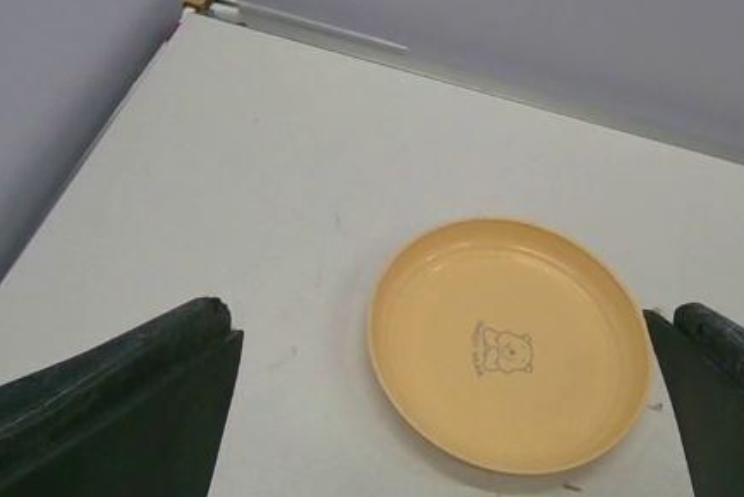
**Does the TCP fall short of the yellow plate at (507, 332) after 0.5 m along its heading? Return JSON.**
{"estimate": false}

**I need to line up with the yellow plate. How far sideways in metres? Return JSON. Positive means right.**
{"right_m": 0.026}

